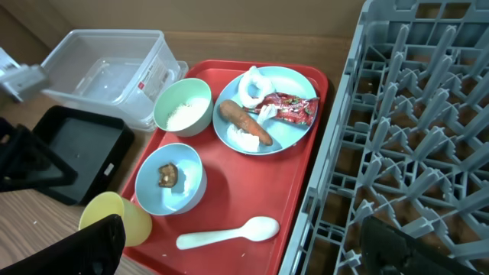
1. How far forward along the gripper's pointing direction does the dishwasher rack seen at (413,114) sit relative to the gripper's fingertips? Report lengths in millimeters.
Roughly 275 millimeters.
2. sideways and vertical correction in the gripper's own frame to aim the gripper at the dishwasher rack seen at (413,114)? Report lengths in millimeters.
Move 252 millimeters right and 50 millimeters down.
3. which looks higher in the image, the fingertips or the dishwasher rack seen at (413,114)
The dishwasher rack seen at (413,114) is higher in the image.
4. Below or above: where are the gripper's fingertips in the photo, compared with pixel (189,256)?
In the photo, the gripper's fingertips are above pixel (189,256).
